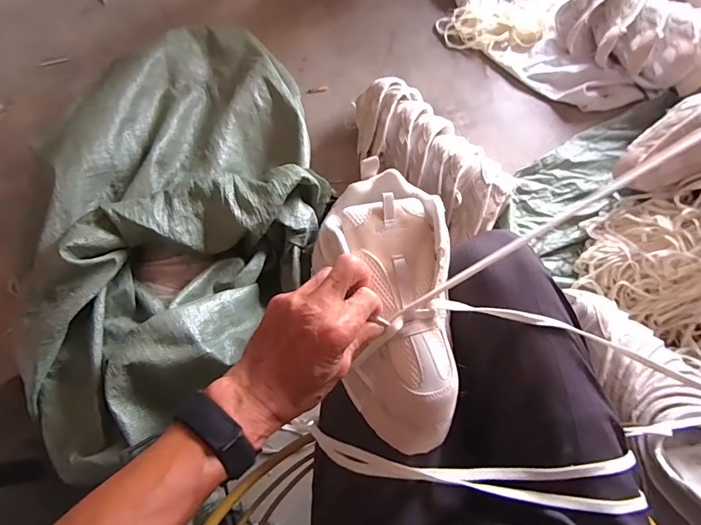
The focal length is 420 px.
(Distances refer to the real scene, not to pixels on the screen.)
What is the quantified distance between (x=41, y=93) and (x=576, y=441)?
4.556 feet

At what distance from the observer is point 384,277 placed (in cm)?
37.8

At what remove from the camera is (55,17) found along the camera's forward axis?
1169 millimetres

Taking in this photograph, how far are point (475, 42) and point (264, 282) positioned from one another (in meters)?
0.873

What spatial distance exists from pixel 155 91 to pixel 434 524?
890 mm

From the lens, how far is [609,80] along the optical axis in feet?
3.577

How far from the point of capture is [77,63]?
1136 millimetres

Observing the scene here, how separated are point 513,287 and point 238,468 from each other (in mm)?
286

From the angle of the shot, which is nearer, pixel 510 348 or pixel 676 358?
pixel 510 348

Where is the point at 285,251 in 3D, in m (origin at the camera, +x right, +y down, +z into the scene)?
(-0.125, -0.022, 0.799)

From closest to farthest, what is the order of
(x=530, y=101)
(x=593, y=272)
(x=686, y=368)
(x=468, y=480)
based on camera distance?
1. (x=468, y=480)
2. (x=686, y=368)
3. (x=593, y=272)
4. (x=530, y=101)

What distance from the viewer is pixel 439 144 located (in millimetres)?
880

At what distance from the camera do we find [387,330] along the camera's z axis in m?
0.373

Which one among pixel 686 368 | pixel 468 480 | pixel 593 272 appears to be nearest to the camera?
pixel 468 480

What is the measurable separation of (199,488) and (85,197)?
647 mm

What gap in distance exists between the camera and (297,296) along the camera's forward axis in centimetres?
32.7

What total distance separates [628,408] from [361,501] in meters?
0.553

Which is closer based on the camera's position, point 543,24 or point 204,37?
point 204,37

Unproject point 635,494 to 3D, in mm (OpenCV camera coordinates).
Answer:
(249, 203, 377)

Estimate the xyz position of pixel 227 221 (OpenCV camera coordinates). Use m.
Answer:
(-0.220, -0.072, 0.746)

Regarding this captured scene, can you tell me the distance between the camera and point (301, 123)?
878mm

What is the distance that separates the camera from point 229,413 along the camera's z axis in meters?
0.286

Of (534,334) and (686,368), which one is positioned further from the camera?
(686,368)
